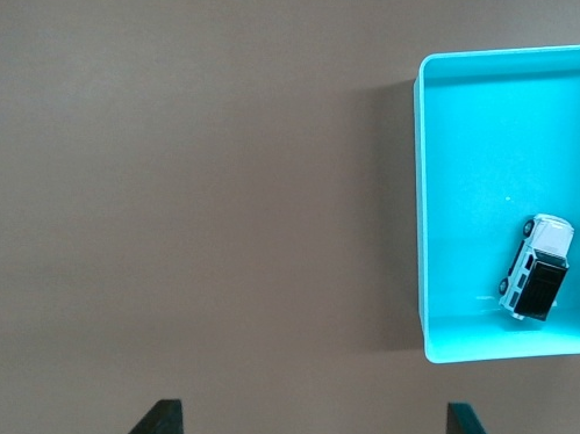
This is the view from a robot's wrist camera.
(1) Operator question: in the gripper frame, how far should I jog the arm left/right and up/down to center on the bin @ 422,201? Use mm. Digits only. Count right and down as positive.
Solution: (88, -74)
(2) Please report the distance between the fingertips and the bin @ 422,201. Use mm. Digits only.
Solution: 327
